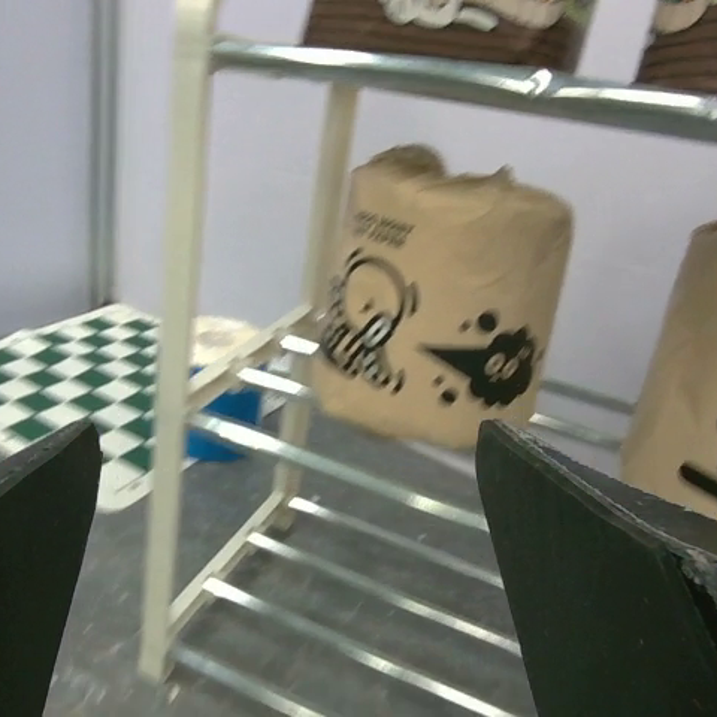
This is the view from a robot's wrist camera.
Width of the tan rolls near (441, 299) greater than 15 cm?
No.

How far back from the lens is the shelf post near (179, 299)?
28.6 cm, roughly.

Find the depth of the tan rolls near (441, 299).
About 26.8 cm from the camera.

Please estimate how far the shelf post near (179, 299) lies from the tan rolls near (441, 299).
About 11.3 cm apart.

